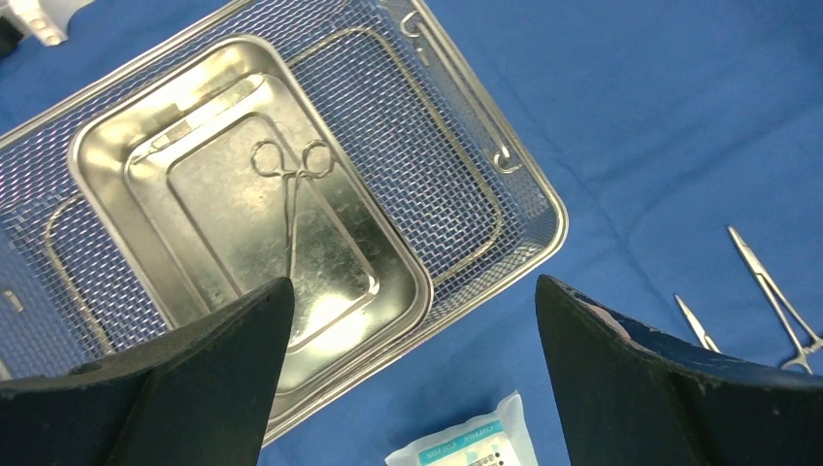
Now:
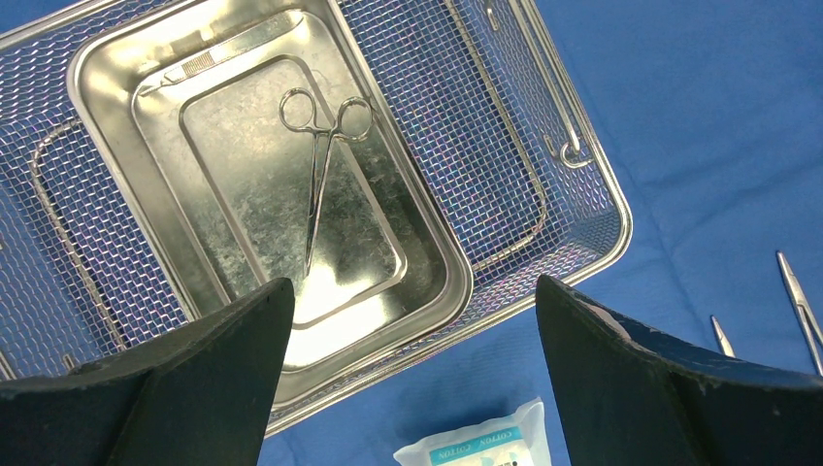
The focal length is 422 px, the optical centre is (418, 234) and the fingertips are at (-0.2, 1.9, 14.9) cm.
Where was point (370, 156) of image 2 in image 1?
[334, 189]
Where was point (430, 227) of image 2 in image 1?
[394, 245]
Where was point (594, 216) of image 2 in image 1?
[539, 214]
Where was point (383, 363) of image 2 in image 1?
[361, 369]
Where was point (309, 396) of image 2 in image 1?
[297, 408]
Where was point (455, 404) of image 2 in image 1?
[441, 407]
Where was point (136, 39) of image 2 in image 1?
[123, 117]
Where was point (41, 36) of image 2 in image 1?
[44, 126]
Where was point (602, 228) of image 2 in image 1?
[546, 224]
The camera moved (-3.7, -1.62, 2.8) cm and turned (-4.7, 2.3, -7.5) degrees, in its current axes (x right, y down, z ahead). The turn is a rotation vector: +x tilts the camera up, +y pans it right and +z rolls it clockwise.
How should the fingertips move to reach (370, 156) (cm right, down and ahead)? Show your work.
In image 1: (334, 189)
Lens distortion: small
Corrected for the turn = (334, 189) rotated by (4.7, -2.3, 7.5) degrees = (324, 141)
Parallax in x = 324 - 370 = -46 px
Pixels from centre = 324 - 418 = -94 px
Depth = (focal length * move right - pixels from centre * move ahead) / parallax = (422 * (-3.7) - (-94) * 2.8) / (-46) = (-1561.4 - (-263.2)) / (-46) = -1298.2 / (-46) = 28.2 cm
Right of the camera = (x - centre x) * depth / focal length = (370 - 418) * 28.2 / 422 = -3.2 cm
Down from the camera = (y - centre y) * depth / focal length = (156 - 234) * 28.2 / 422 = -5.2 cm
Offset = (right, down, depth) - fingertips = (-3.2, -5.2, 28.2) - (-0.2, 1.9, 14.9) = (-3.0, -7.1, 13.3) cm
Would the fingertips close on that exact spot? no
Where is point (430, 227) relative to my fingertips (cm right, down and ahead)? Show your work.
In image 1: (394, 245)
Lens distortion: small
Corrected for the turn = (394, 245) rotated by (4.7, -2.3, 7.5) degrees = (378, 206)
Parallax in x = 378 - 430 = -52 px
Pixels from centre = 378 - 418 = -40 px
Depth = (focal length * move right - pixels from centre * move ahead) / parallax = (422 * (-3.7) - (-40) * 2.8) / (-52) = (-1561.4 - (-112)) / (-52) = -1449.4 / (-52) = 27.9 cm
Right of the camera = (x - centre x) * depth / focal length = (430 - 418) * 27.9 / 422 = 0.8 cm
Down from the camera = (y - centre y) * depth / focal length = (227 - 234) * 27.9 / 422 = -0.5 cm
Offset = (right, down, depth) - fingertips = (0.8, -0.5, 27.9) - (-0.2, 1.9, 14.9) = (1.0, -2.4, 13.0) cm
Would the fingertips close on that exact spot? no
